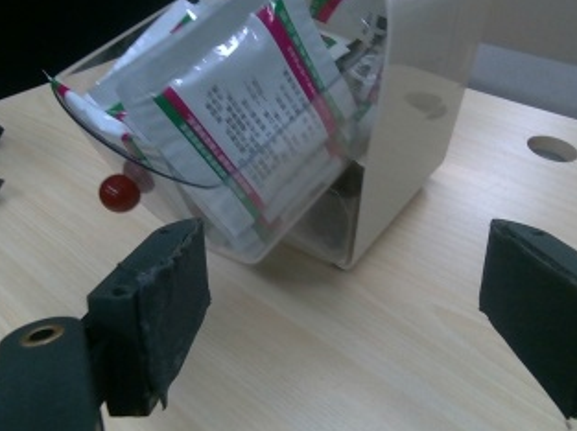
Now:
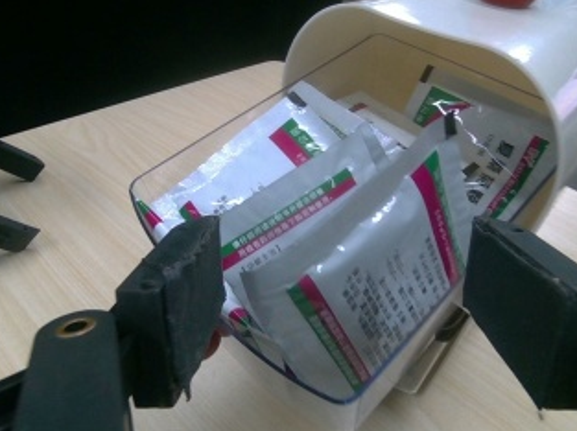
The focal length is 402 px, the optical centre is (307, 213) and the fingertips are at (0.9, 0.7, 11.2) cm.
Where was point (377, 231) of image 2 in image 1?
[229, 58]
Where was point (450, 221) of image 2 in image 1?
[309, 62]
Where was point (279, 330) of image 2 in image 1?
[157, 138]
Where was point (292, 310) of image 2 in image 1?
[162, 118]
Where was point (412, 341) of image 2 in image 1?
[289, 164]
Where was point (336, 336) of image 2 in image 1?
[208, 145]
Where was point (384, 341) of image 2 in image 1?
[258, 157]
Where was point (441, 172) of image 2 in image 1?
[289, 15]
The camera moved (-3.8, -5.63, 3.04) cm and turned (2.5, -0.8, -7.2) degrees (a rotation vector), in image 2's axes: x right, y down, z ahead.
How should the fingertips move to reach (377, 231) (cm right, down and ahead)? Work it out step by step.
In image 1: (229, 58)
Lens distortion: small
Corrected for the turn = (229, 58) rotated by (-2.5, 0.8, 7.2) degrees = (255, 70)
Shift in y = 70 - 231 = -161 px
Pixels from centre = 70 - 213 = -143 px
Depth = (focal length · move down - pixels from centre · move ahead) / shift = (402 · (-5.63) - (-143) · 3.04) / (-161) = (-2263.26 - (-434.72)) / (-161) = -1828.54 / (-161) = 11.4 cm
Right of the camera = (x - centre x) · depth / focal length = (377 - 307) · 11.4 / 402 = 2.0 cm
Down from the camera = (y - centre y) · depth / focal length = (231 - 213) · 11.4 / 402 = 0.5 cm
Offset = (right, down, depth) - fingertips = (2.0, 0.5, 11.4) - (0.9, 0.7, 11.2) = (1.1, -0.2, 0.2) cm
Between the fingers? yes
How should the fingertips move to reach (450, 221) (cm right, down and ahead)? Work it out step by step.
In image 1: (309, 62)
Lens distortion: small
Corrected for the turn = (309, 62) rotated by (-2.5, 0.8, 7.2) degrees = (332, 83)
Shift in y = 83 - 221 = -138 px
Pixels from centre = 83 - 213 = -130 px
Depth = (focal length · move down - pixels from centre · move ahead) / shift = (402 · (-5.63) - (-130) · 3.04) / (-138) = (-2263.26 - (-395.2)) / (-138) = -1868.06 / (-138) = 13.5 cm
Right of the camera = (x - centre x) · depth / focal length = (450 - 307) · 13.5 / 402 = 4.8 cm
Down from the camera = (y - centre y) · depth / focal length = (221 - 213) · 13.5 / 402 = 0.3 cm
Offset = (right, down, depth) - fingertips = (4.8, 0.3, 13.5) - (0.9, 0.7, 11.2) = (3.9, -0.4, 2.3) cm
Between the fingers? no
